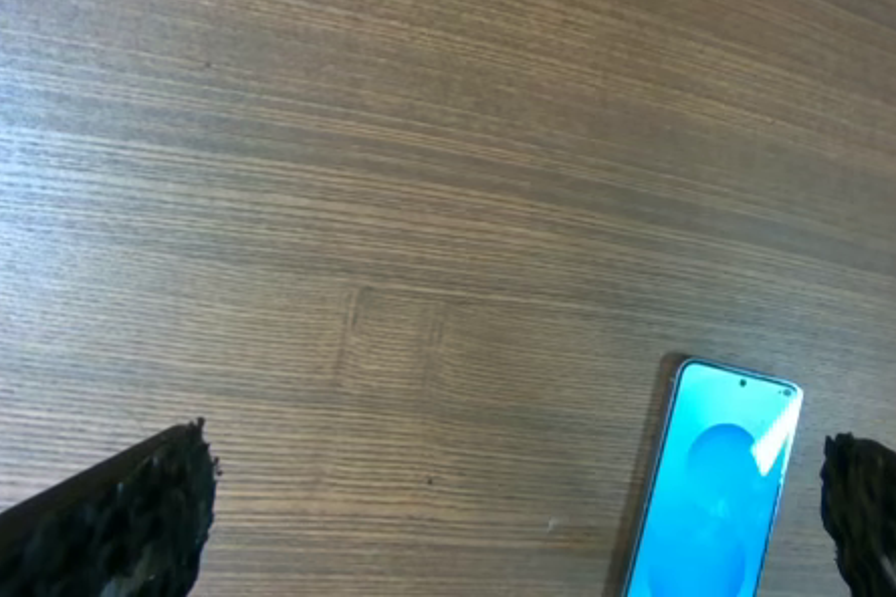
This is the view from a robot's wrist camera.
The TCP must translate sideways to align with the phone located at <717, 479>, by 8.9 cm to the right.
In this camera frame, the fingers aim at the phone located at <717, 479> once they move down.
